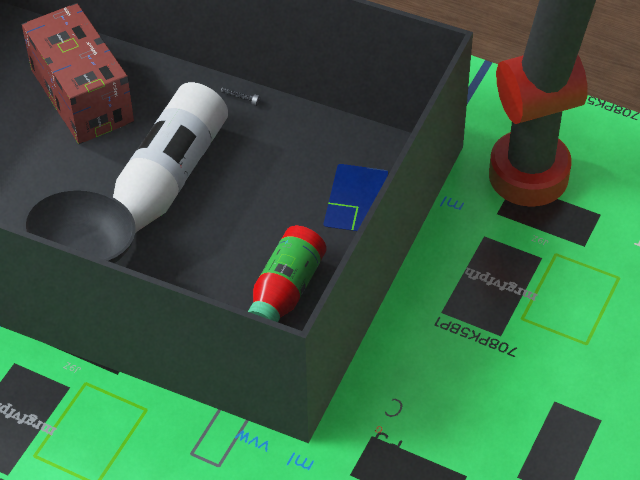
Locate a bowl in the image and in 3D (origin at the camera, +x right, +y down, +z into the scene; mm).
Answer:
[83,222], at (-233, -17, 1612)

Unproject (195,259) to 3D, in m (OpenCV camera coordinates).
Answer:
(-0.125, 0.020, 1.646)

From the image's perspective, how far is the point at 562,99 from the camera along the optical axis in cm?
158.0

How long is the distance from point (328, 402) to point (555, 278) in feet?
0.889

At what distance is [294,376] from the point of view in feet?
4.711

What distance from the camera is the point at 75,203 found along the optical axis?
1612 mm

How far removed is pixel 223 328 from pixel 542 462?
0.324 metres

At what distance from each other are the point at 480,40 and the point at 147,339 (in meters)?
1.726

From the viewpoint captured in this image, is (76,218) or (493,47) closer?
(76,218)

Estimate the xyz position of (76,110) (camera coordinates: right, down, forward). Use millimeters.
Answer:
(-254, -135, 1705)

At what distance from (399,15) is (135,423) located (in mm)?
478

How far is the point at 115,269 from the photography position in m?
1.429

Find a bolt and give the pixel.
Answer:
[247,97]

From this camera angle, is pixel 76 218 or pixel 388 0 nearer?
pixel 76 218

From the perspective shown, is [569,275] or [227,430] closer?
[227,430]

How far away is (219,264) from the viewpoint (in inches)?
64.65

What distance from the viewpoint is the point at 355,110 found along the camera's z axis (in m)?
1.761

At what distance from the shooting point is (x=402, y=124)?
5.727 feet

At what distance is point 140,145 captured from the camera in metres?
1.677
